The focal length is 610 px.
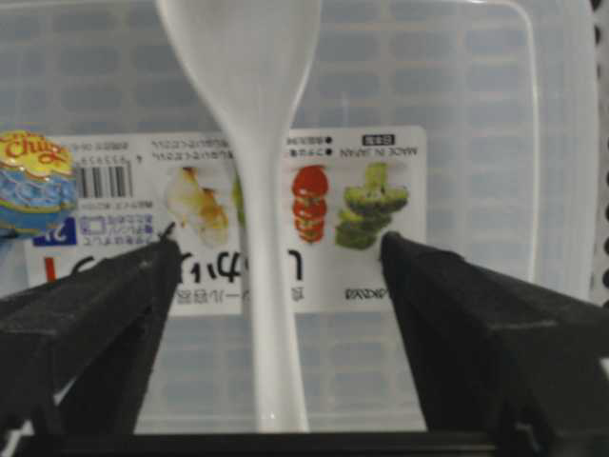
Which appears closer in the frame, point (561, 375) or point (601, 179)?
point (561, 375)

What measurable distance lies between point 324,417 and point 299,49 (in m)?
0.107

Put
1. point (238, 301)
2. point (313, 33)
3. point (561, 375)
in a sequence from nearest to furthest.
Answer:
point (561, 375) → point (313, 33) → point (238, 301)

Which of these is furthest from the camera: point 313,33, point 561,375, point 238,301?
point 238,301

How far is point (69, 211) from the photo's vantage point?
0.155 metres

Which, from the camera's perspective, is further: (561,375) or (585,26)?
(585,26)

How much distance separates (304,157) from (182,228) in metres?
0.040

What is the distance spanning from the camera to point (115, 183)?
0.169m

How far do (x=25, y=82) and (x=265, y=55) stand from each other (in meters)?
0.067

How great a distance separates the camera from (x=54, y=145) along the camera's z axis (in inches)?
6.01

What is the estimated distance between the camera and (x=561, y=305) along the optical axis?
0.100 m

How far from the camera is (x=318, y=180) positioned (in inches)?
6.65

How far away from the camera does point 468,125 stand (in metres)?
0.168

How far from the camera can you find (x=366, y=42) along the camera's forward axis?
0.164m

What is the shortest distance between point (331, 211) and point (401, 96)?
37mm

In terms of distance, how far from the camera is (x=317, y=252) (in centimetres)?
17.3

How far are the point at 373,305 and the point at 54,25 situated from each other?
11.7 centimetres

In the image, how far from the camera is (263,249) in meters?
0.166

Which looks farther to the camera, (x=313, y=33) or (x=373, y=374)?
(x=373, y=374)

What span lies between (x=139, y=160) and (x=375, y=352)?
8.8 centimetres

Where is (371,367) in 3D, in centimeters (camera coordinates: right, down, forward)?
(2.3, 4.2, 17.9)

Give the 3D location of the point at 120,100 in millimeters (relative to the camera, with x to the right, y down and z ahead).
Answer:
(-47, -34, 166)

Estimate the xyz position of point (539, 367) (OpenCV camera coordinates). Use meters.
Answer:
(0.033, 0.019, 0.081)
